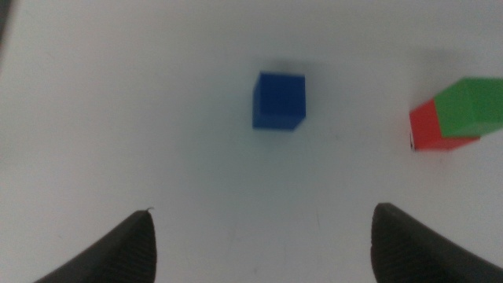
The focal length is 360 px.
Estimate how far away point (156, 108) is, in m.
0.41
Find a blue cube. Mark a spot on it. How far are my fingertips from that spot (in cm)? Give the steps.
Where the fingertips would meet: pixel (263, 234), depth ≈ 11.9 cm
Blue cube: pixel (280, 100), depth ≈ 38.4 cm
Ahead = object depth - fingertip depth = 38.4 - 11.9 = 26.5 cm
Right of the fingertips ≈ 2.7 cm
Down from the fingertips ≈ -7.6 cm
Straight-line distance = √(ahead² + right² + down²) = √(26.5² + 2.7² + (-7.6)²) = 27.7 cm
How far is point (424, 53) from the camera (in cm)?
48.6
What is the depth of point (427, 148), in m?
0.43
